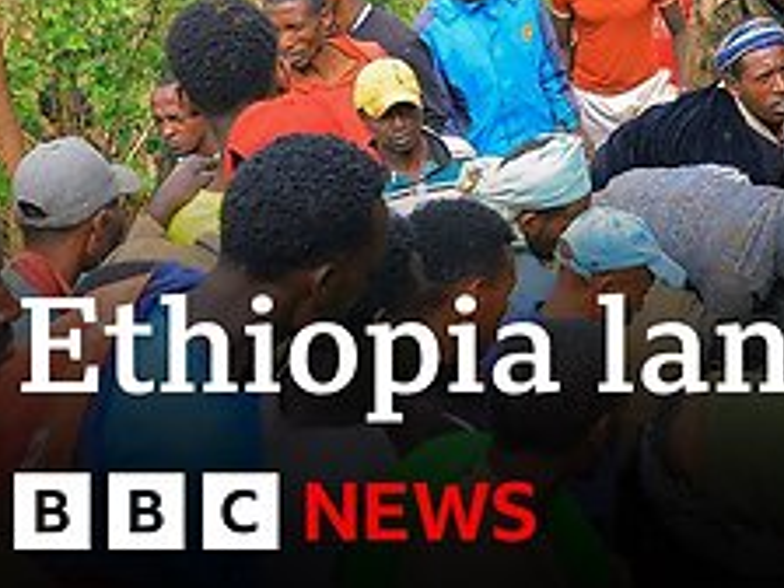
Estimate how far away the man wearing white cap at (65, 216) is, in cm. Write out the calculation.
Opposite edges: (70, 136), (70, 294)
Real span ≈ 33.3 cm
Apparent span = 294 - 136 = 158 px
Focal length ≈ 2570 px
Distance = focal length × real span / apparent span = 2570 × 33.3 / 158 = 541.7 cm
